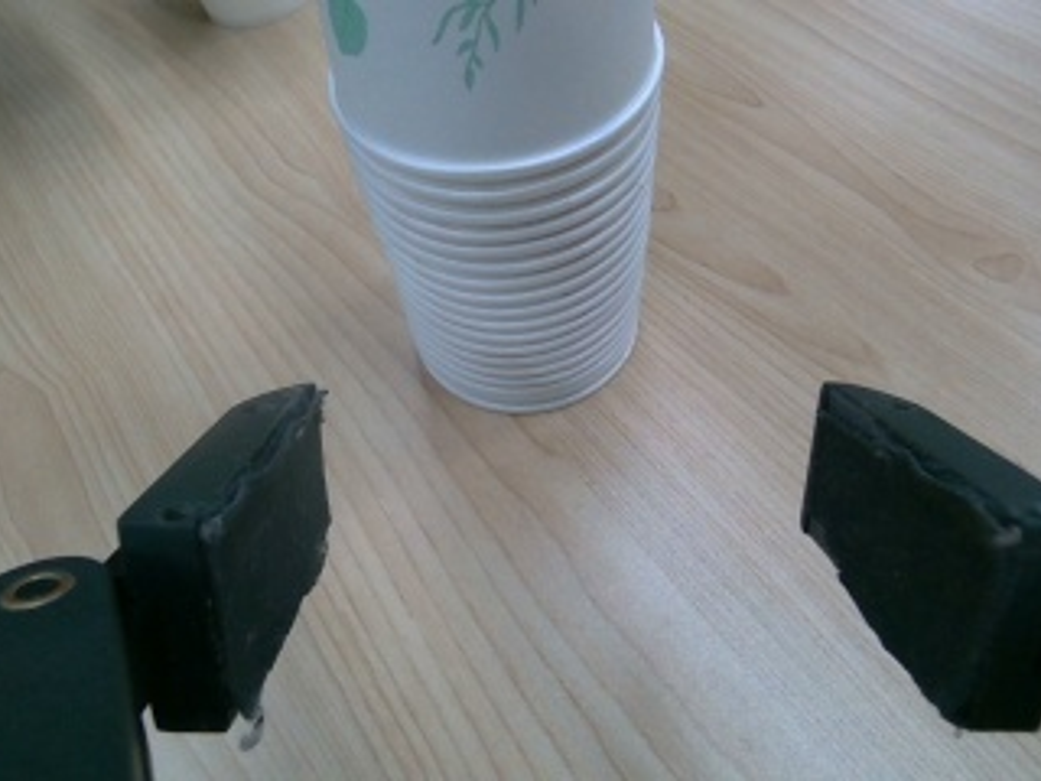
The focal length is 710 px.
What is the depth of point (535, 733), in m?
0.17
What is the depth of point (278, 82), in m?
0.31
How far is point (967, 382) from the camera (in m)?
0.21
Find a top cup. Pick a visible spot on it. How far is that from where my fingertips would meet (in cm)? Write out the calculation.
Where the fingertips would meet: at (565, 431), depth ~ 11.2 cm
Top cup: at (479, 82), depth ~ 12.2 cm
Forward = object depth - fingertip depth = 12.2 - 11.2 = 1.0 cm
Right of the fingertips ~ -1.4 cm
Down from the fingertips ~ -6.0 cm
Straight-line distance = sqrt(forward**2 + right**2 + down**2) = sqrt(1.0**2 + (-1.4)**2 + (-6.0)**2) = 6.2 cm
